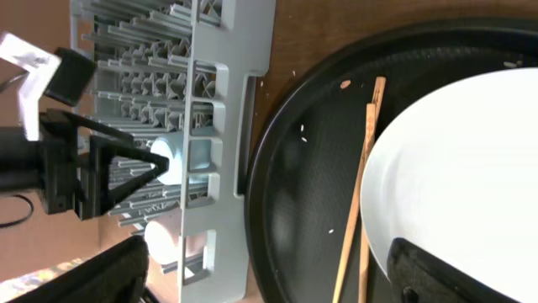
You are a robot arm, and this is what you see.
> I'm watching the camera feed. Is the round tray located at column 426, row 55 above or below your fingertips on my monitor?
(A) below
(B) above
(B)
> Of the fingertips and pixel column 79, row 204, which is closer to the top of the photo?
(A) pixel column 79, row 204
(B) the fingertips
(A)
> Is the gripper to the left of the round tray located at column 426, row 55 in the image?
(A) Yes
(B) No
(A)
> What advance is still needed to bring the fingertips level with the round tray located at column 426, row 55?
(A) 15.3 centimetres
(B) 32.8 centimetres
(A)
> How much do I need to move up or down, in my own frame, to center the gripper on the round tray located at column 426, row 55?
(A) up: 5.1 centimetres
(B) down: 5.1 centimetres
(A)
